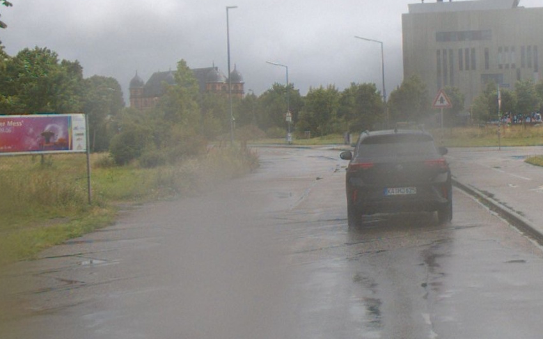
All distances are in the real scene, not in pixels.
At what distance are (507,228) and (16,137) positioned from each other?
39.0ft

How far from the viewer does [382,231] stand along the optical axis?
16.3 metres

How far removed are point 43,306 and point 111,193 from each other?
5.43 meters

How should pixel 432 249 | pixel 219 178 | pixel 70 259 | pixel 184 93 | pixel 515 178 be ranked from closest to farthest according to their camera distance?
1. pixel 70 259
2. pixel 432 249
3. pixel 515 178
4. pixel 219 178
5. pixel 184 93

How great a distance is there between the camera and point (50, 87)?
49611 mm

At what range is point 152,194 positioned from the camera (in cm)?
2751

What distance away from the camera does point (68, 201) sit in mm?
23745

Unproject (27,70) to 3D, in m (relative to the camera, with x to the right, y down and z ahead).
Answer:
(-11.06, -4.38, 49.25)

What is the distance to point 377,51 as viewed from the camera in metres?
41.1

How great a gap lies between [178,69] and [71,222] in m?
37.0

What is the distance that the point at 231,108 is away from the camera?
56.6 metres

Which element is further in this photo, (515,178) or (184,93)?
(184,93)

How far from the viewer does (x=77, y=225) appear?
61.9 ft

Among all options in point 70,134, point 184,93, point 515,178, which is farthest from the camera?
point 184,93

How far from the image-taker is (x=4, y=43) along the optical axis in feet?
81.3

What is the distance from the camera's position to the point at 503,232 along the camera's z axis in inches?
599

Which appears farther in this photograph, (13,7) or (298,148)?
(13,7)

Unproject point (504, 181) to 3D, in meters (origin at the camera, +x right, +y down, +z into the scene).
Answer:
(5.93, 0.31, 25.95)

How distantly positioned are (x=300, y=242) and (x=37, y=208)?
9.72 m

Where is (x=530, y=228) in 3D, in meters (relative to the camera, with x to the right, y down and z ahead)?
(3.92, 0.87, 15.39)

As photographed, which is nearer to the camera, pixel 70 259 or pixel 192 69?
pixel 70 259

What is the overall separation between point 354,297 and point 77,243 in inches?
170

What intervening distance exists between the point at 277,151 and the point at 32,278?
510 centimetres
